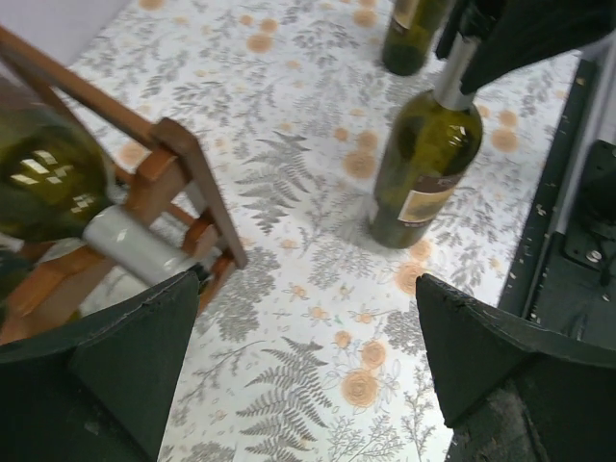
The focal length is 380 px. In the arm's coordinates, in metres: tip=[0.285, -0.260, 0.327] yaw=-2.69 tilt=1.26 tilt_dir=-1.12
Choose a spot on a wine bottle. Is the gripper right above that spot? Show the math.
Wine bottle: pixel (437, 130)
Going straight down, the gripper lands at: (301, 352)
Error right in the image: about 0.097 m
Error up in the image: about 0.140 m
Image right, in the arm's axes = (cos(yaw), sin(yaw)) = (cos(-2.69), sin(-2.69)) = (-0.900, -0.436)
Image up, in the arm's axes = (-sin(yaw), cos(yaw)) = (0.436, -0.900)
Move = error right * image right + error up * image up = 0.097 * (-0.900, -0.436) + 0.140 * (0.436, -0.900) = (-0.026, -0.168) m
Target = tip + move = (0.285, -0.260) + (-0.026, -0.168) = (0.259, -0.428) m
Length of the move = sqrt((-0.026)^2 + (-0.168)^2) = 0.170 m
Lined up (within 0.02 m)? 0.170 >= 0.02, so no
